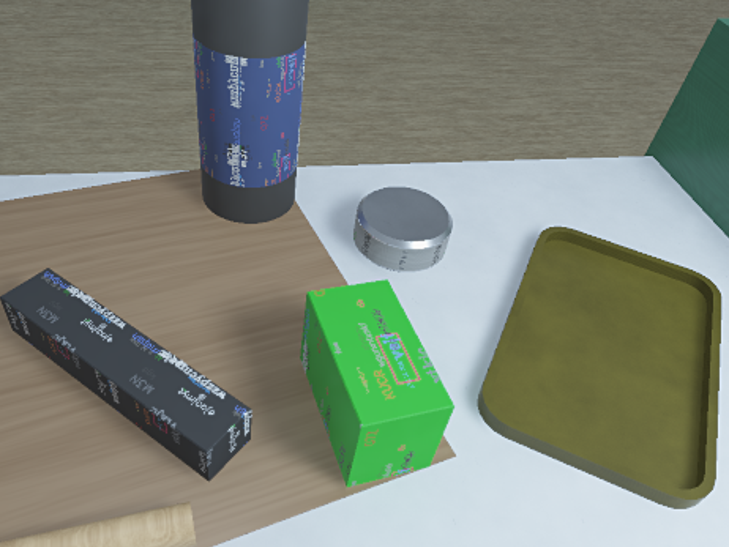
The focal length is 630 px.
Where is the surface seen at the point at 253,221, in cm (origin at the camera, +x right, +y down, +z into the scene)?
(-10.1, -4.7, 57.4)

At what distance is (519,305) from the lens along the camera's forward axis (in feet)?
1.727

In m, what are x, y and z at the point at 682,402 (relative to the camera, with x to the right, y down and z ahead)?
(0.239, 0.098, 0.489)

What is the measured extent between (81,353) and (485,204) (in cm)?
41.0

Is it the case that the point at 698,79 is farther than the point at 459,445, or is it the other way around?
the point at 698,79

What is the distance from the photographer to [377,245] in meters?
0.540

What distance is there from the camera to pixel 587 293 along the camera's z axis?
0.564m

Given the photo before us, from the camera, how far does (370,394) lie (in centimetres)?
36.6

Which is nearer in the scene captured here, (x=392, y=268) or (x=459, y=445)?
(x=459, y=445)

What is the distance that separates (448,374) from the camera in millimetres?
480

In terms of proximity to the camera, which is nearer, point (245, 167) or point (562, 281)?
point (245, 167)

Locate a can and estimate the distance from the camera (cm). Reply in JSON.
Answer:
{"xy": [401, 229], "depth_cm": 54.4}

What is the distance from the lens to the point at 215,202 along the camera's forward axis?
1.864 ft

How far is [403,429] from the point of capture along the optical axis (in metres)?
0.368

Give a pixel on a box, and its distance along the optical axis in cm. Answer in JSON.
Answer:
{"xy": [130, 372], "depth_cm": 39.5}

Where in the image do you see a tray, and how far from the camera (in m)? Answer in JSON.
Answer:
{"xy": [611, 368], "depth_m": 0.504}

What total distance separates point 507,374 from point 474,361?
0.026m

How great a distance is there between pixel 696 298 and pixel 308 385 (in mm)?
362

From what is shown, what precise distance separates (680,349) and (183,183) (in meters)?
0.462

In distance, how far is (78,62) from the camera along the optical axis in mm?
2100
